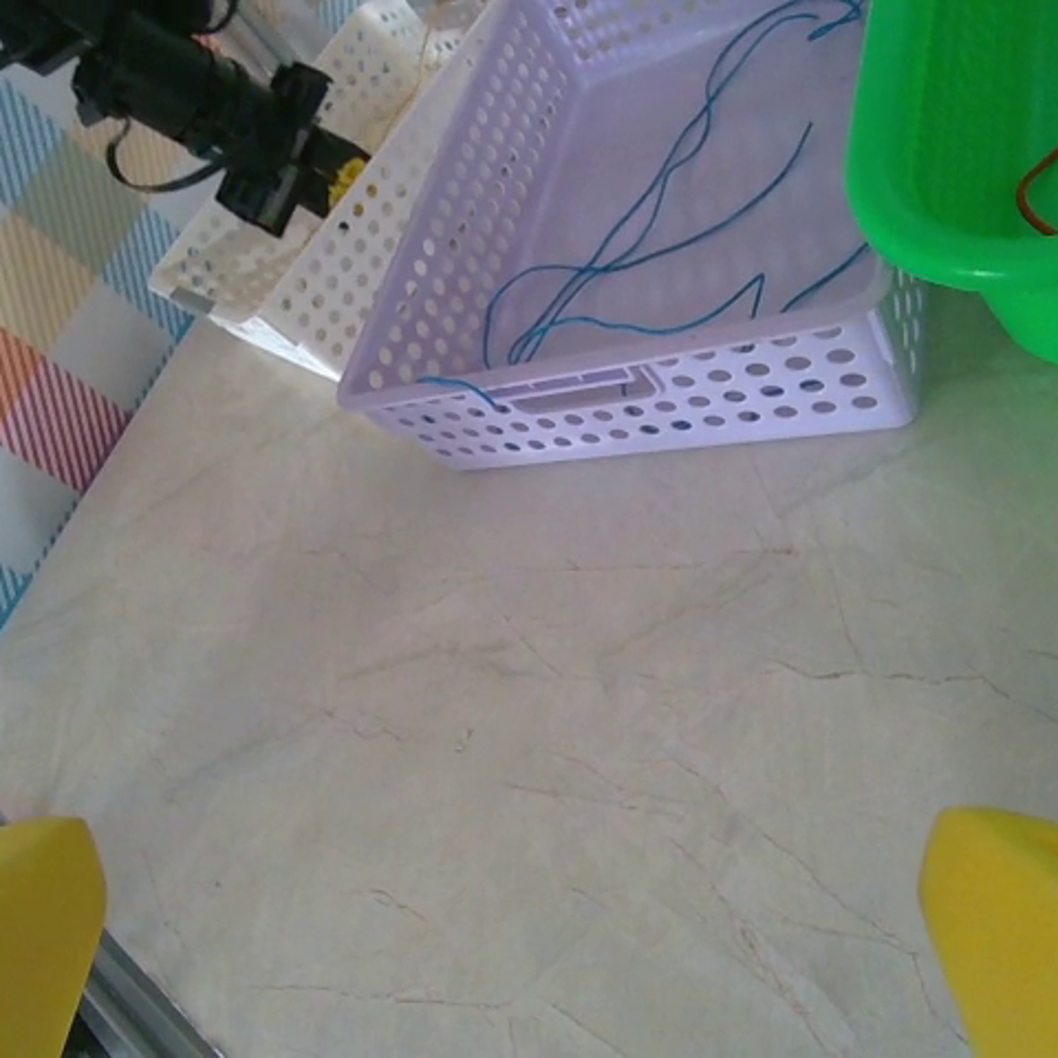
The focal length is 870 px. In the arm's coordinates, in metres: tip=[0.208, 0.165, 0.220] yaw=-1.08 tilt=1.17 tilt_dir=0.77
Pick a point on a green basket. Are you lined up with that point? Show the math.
Green basket: at (973, 87)
Where the gripper would land if lowered straight down: (921, 1039)
Gap right in the image ≈ 0.113 m
Gap up in the image ≈ 0.301 m
Image right, in the arm's axes = (cos(yaw), sin(yaw)) = (cos(-1.08), sin(-1.08)) = (0.471, -0.882)
Image up, in the arm's axes = (-sin(yaw), cos(yaw)) = (0.882, 0.471)
Move = gap right × image right + gap up × image up = 0.113 × (0.471, -0.882) + 0.301 × (0.882, 0.471) = (0.319, 0.042) m
Goal = tip + move = (0.208, 0.165) + (0.319, 0.042) = (0.527, 0.207) m
Distance to move = √(0.319² + 0.042²) = 0.322 m
Lined up (within 0.02 m)? 0.322 ≥ 0.02, so no
